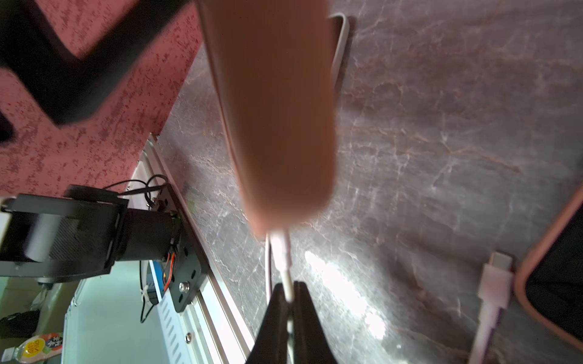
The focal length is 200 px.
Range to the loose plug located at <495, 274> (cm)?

Estimated at 10.2 centimeters.

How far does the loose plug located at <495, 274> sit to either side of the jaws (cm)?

10.3 centimeters to the right.

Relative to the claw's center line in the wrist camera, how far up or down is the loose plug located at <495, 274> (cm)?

Go 0.2 centimeters up.

